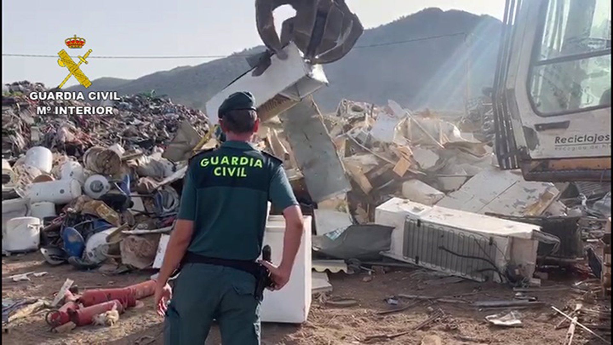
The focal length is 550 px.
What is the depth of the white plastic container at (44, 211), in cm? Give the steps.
Opposite edges: (29, 212), (55, 208)
True size ≈ 37.3 cm
Size in pixels = √((55 - 29)² + (212 - 208)²) = 26 px
Depth = focal length × true size / size in pixels = 550 × 37.3 / 26 = 789.0 cm
